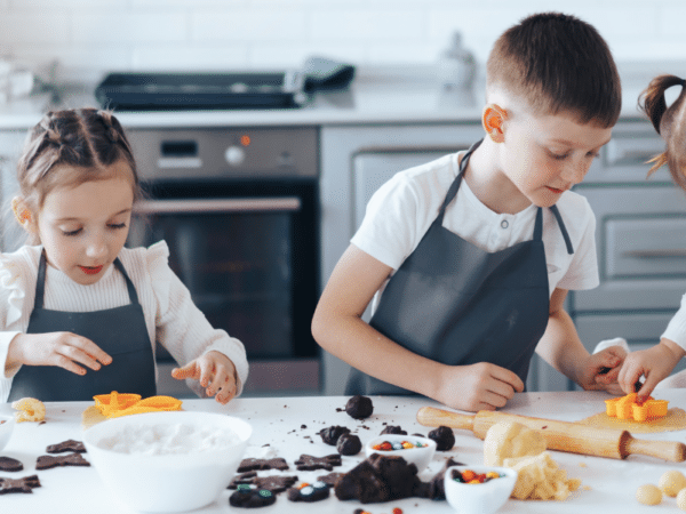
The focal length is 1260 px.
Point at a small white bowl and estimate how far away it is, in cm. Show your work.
Pixel: (408, 452)
Endpoints: (367, 442), (432, 454)
Apparent span = √((432 - 367)² + (454 - 442)²) = 66 px
True span ≈ 8.6 cm
Distance from the camera = focal length · true span / apparent span = 1260 · 8.6 / 66 = 164.2 cm
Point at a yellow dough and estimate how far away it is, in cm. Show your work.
Pixel: (511, 442)
Endpoints: (484, 447), (544, 438)
Apparent span = √((544 - 484)² + (447 - 438)²) = 61 px
True span ≈ 8.1 cm
Distance from the camera = focal length · true span / apparent span = 1260 · 8.1 / 61 = 167.3 cm
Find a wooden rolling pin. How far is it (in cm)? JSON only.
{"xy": [561, 434], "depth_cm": 174.3}
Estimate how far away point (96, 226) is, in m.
2.170
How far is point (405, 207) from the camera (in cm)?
219.5
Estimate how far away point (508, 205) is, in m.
2.270
